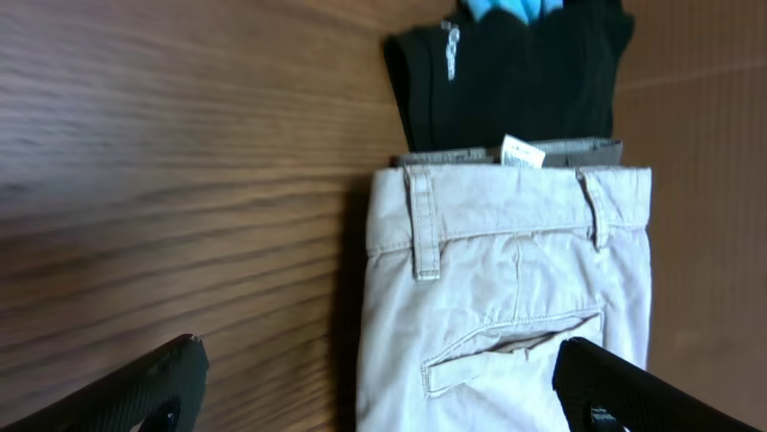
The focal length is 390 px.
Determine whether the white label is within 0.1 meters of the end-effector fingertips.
No
